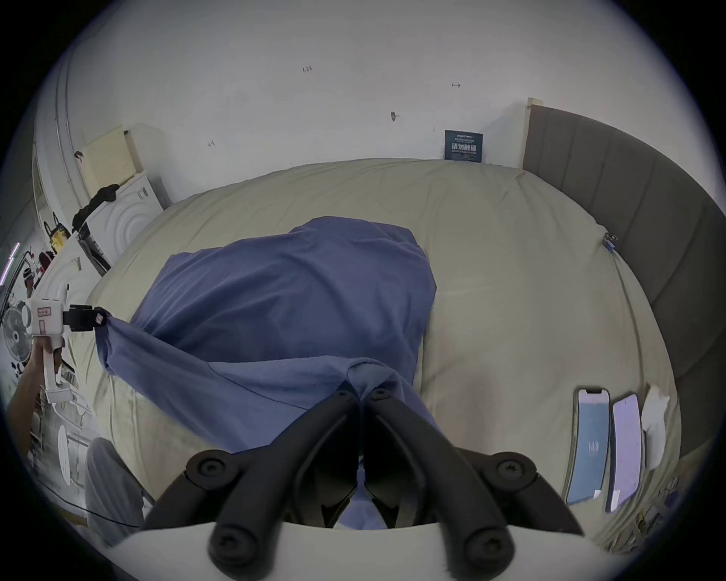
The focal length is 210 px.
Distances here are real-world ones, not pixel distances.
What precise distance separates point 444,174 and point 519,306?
50.7 cm

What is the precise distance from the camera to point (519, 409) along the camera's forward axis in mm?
168

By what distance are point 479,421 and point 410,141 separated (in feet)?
3.285

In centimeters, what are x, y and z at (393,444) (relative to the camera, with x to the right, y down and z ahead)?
(1.1, 5.5, 6.4)

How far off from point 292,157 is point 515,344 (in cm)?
110.7

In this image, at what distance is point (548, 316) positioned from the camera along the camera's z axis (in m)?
0.227

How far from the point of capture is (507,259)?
304 millimetres

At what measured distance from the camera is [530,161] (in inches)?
22.87

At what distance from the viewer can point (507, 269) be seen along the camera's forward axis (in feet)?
0.953

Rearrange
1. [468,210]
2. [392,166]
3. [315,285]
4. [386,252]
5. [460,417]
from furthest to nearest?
[392,166] → [468,210] → [386,252] → [315,285] → [460,417]

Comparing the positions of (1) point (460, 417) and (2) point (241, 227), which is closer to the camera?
(1) point (460, 417)

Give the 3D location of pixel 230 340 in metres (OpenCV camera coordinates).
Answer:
(-0.157, 0.060, 0.220)

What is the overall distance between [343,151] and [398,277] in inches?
33.82

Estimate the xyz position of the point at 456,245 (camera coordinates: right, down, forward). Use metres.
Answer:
(0.159, -0.077, 0.339)

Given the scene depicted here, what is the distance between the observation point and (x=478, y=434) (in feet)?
0.536

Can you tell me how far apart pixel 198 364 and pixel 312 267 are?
0.188 meters

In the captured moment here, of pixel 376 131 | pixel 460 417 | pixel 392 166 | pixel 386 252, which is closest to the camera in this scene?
pixel 460 417

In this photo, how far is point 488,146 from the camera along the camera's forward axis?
0.717 meters

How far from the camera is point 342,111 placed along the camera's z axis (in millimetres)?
712

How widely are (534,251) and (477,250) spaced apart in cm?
11.9

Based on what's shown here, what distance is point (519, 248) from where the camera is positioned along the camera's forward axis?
0.316m

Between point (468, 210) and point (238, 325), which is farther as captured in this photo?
point (468, 210)
